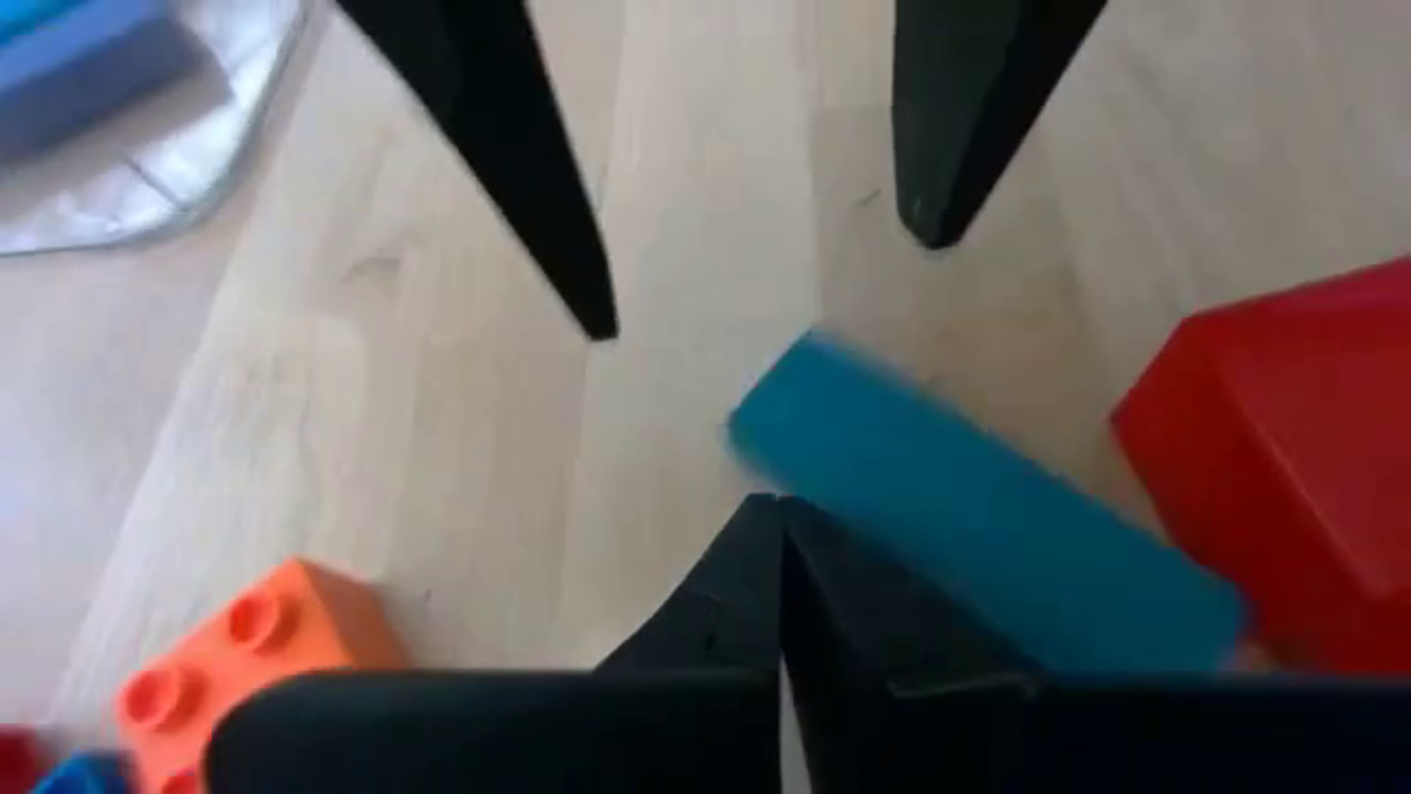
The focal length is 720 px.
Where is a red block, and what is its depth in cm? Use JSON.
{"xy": [1262, 417], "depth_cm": 8.6}
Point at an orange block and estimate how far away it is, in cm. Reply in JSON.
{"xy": [305, 625], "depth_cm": 10.6}
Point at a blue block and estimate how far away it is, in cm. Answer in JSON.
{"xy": [1099, 598], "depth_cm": 9.3}
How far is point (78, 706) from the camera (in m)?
0.13
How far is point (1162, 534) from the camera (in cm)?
11.0
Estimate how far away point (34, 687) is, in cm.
13.0
